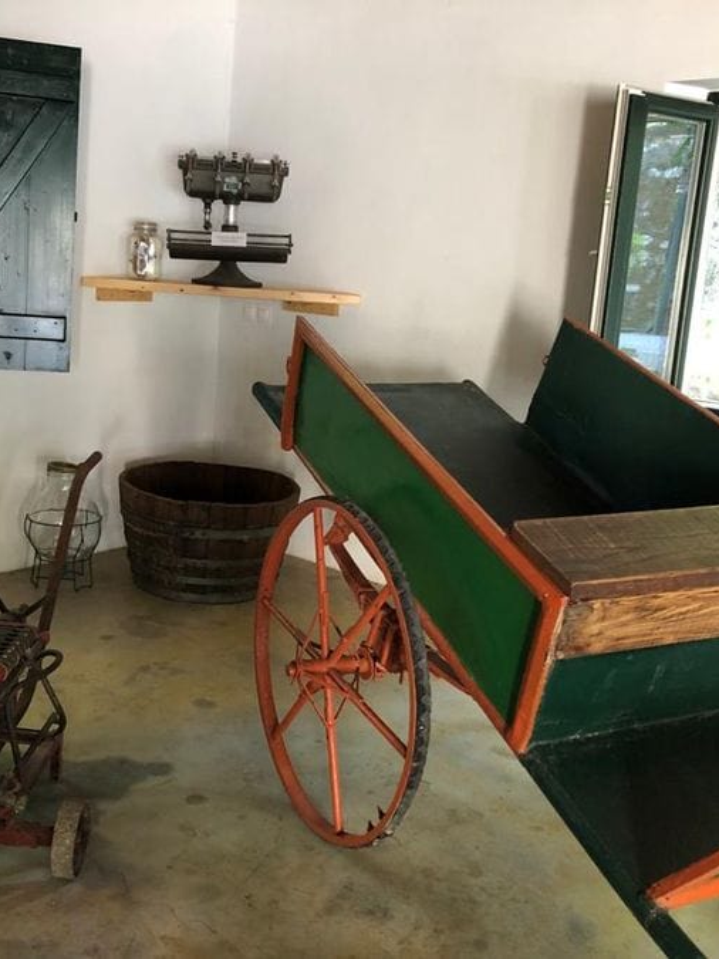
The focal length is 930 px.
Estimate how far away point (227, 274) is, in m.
3.86
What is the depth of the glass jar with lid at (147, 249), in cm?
393.4
